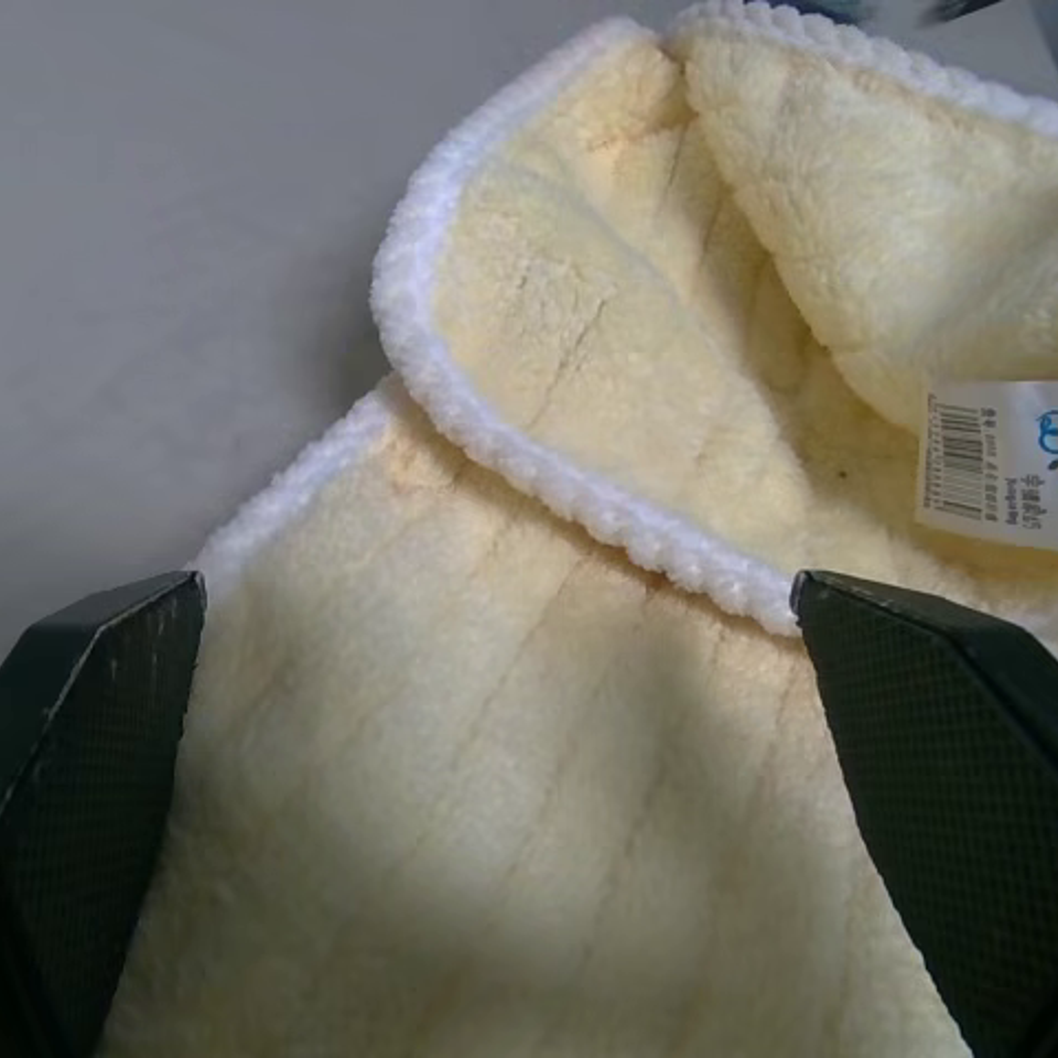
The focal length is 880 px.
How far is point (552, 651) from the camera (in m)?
0.114
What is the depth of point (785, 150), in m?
0.161
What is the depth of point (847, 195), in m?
0.156
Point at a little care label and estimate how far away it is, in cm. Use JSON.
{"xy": [1026, 463], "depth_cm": 12.7}
